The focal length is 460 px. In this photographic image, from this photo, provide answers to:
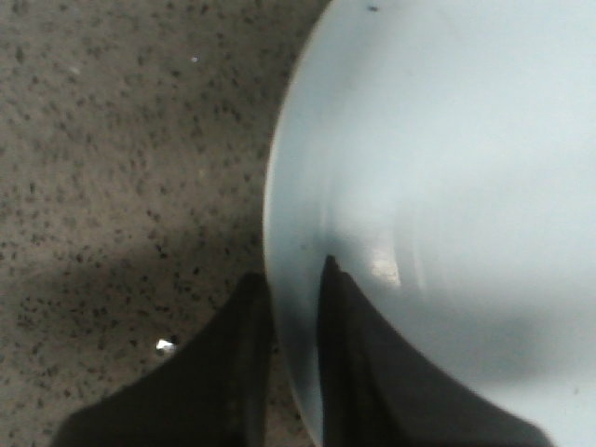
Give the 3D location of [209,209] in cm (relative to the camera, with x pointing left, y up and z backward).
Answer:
(2.5, -0.2, -12.7)

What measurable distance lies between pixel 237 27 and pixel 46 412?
4.68 inches

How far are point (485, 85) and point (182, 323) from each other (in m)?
0.11

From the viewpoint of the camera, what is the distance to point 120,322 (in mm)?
127

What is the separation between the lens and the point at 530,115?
131 mm

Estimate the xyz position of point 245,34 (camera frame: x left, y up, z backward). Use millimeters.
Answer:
(15, 46, -126)

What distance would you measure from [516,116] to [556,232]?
0.117 ft

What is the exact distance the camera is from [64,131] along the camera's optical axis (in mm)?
126

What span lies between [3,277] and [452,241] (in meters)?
0.13

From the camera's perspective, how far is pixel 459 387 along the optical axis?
0.07m

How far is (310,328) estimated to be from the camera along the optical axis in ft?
0.43

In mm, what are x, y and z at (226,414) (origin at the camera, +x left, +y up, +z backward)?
(9, -27, -59)

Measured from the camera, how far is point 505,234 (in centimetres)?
13.5

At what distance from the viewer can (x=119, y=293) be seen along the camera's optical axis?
0.417 feet

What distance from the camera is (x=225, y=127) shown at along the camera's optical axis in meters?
0.13

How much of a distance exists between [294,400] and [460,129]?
90 millimetres

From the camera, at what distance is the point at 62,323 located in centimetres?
12.7

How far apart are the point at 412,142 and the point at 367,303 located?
51 millimetres
